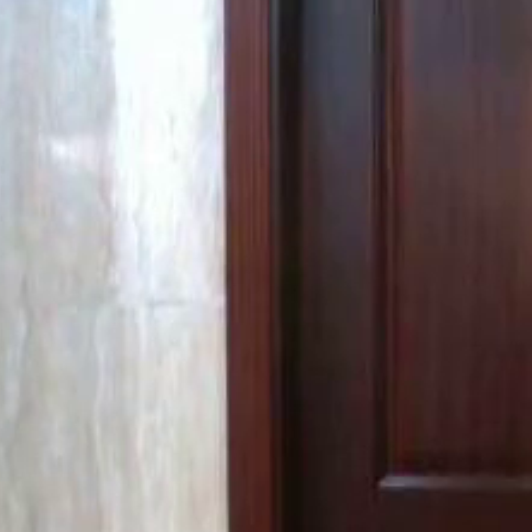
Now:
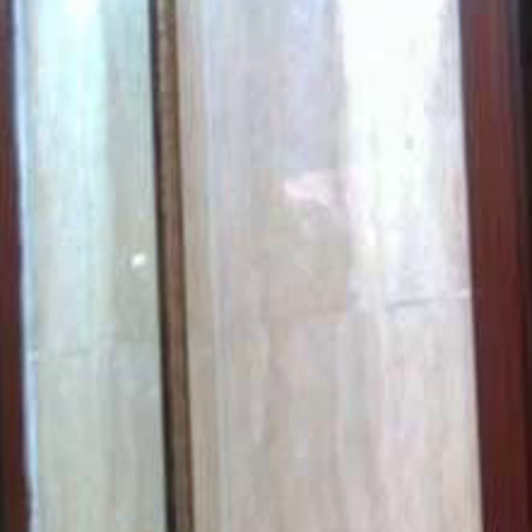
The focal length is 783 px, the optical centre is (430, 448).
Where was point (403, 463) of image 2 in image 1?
[157, 449]
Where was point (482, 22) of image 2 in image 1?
[247, 61]
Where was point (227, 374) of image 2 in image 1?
out of view
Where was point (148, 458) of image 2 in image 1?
out of view
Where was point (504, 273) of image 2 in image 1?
[257, 287]
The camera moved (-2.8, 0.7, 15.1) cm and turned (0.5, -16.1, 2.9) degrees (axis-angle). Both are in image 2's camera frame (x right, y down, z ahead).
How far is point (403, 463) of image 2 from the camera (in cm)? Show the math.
In image 1: (157, 449)
Lens distortion: small
With the camera's turn undone = (157, 449) rotated by (-0.5, 16.1, -2.9) degrees = (388, 463)
Disparity in x = 388 - 403 = -15 px
Pixels from centre = 388 - 430 = -42 px
Depth = (focal length · move right - pixels from centre · move ahead) / disparity = (783 · (-2.8) - (-42) · 15.1) / (-15) = (-2192.4 - (-634.2)) / (-15) = -1558.2 / (-15) = 103.9 cm
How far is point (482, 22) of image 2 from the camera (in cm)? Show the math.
In image 1: (247, 61)
Lens distortion: small, but non-square pixels can throw off triangulation
Depth by eye ≈ 97.2 cm
